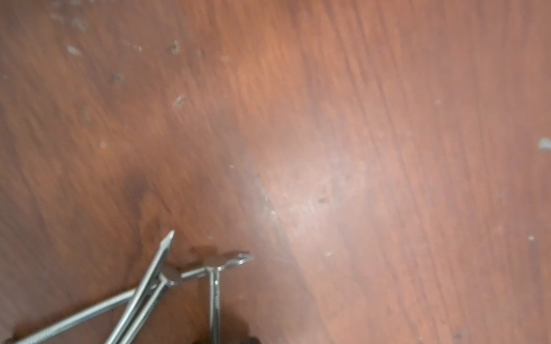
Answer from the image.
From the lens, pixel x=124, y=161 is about 0.07 m away.
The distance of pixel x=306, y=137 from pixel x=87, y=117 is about 0.06 m.
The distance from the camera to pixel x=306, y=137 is 0.09 m.
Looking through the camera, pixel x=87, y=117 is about 0.07 m away.
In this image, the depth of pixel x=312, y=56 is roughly 0.08 m.
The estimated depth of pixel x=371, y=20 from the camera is 0.09 m.
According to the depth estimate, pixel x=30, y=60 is 0.06 m from the camera.
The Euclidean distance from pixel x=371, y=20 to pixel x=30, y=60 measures 0.09 m.
